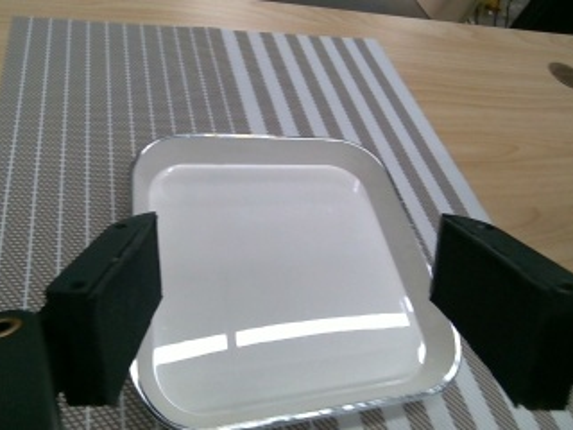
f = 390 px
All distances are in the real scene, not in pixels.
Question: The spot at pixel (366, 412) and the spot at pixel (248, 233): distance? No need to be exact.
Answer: 10 cm.

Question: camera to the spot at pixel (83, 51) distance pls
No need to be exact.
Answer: 26 cm.

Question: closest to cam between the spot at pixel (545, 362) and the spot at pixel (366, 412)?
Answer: The spot at pixel (545, 362).

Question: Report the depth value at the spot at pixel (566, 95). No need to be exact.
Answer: 41 cm.

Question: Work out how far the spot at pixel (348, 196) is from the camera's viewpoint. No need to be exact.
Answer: 25 cm.

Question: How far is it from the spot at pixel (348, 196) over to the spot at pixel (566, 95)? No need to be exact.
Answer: 31 cm.

